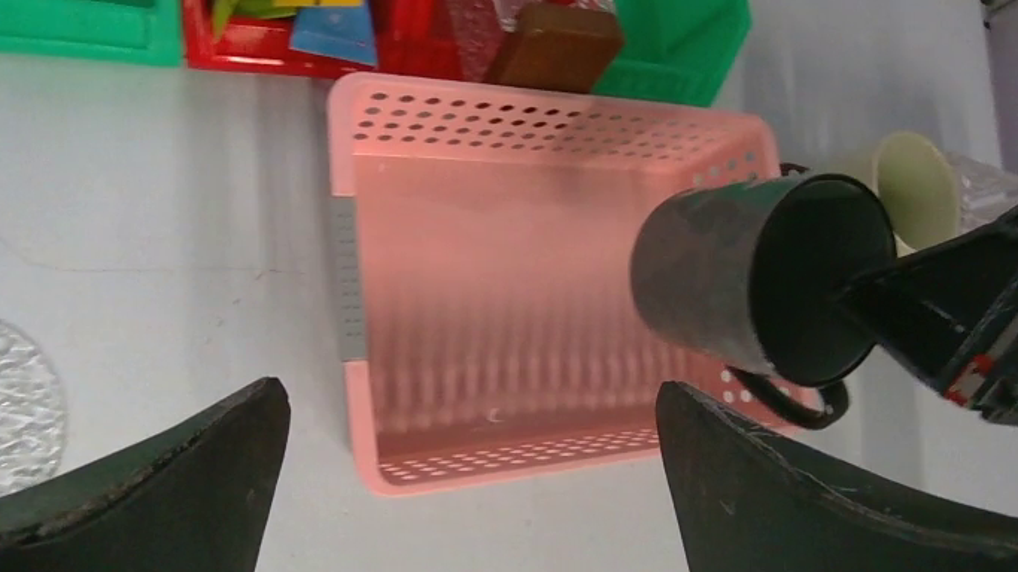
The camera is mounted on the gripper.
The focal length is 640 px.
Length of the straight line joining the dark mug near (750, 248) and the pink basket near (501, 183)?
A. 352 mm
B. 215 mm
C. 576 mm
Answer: B
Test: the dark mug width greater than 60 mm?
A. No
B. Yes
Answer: B
